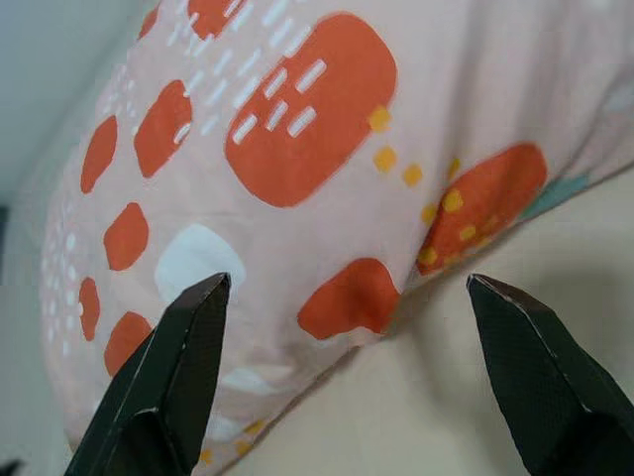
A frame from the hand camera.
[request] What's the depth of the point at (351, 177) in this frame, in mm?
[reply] About 157 mm.
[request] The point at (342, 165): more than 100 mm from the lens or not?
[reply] Yes.
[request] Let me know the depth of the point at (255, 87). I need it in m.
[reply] About 0.170 m.
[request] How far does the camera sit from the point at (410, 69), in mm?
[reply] About 147 mm.
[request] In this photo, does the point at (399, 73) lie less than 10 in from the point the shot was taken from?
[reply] Yes.
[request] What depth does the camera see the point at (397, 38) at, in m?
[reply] About 0.147 m.
